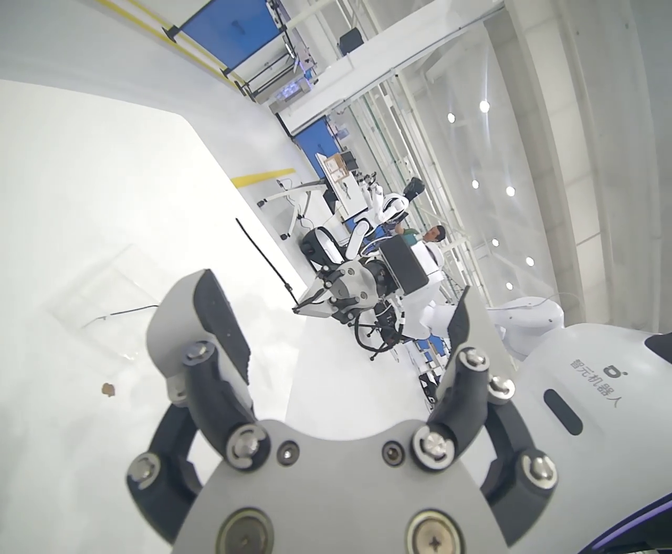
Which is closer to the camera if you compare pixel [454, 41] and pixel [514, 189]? pixel [454, 41]
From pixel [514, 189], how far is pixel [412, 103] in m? 2.53
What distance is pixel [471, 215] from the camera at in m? 5.52
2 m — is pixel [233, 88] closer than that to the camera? no
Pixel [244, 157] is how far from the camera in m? 2.72
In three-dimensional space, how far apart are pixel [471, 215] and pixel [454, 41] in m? 3.17
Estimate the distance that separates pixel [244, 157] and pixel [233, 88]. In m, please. 1.65
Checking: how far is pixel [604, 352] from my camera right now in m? 0.32
